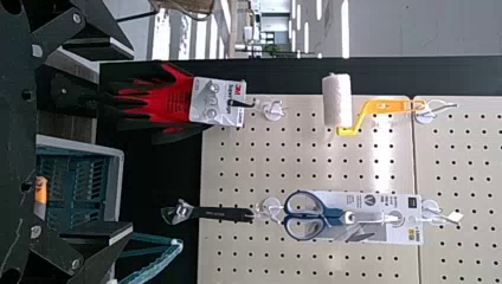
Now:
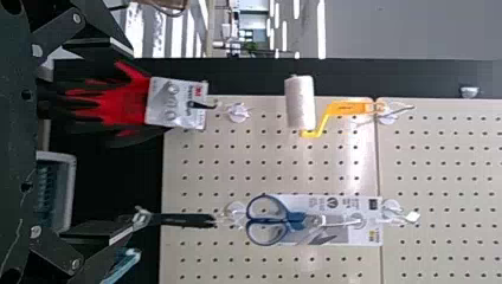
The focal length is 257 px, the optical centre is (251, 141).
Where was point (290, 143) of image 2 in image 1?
[325, 141]
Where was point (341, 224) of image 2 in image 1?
[379, 221]
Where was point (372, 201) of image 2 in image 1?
[411, 199]
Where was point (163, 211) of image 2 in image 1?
[202, 205]
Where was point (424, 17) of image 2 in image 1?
[456, 13]
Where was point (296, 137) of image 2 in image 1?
[331, 136]
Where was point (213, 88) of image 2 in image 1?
[250, 87]
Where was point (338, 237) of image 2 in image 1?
[375, 234]
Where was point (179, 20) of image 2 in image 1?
[203, 24]
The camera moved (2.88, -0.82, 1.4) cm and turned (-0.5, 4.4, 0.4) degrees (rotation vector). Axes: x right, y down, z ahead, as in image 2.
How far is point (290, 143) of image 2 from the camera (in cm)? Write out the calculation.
Match in image 1: (325, 141)
Lens distortion: small
Without the rotation = (325, 141) rotated by (0.5, -4.4, -0.4) degrees = (304, 138)
Parallax in x = 304 − 290 = 14 px
Pixels from centre = 304 − 251 = 53 px
Depth = (focal length × move right − pixels from centre × move ahead) / parallax = (257 × 2.88 − 53 × 1.4) / 14 = (740.16 − 74.2) / 14 = 665.96 / 14 = 47.6 cm
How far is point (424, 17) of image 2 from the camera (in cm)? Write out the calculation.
Match in image 1: (456, 13)
Lens distortion: small
Without the rotation = (456, 13) rotated by (0.5, -4.4, -0.4) degrees = (425, 16)
Parallax in x = 425 − 424 = 1 px, too small to triangulate
Depth by eye ≈ 311.8 cm
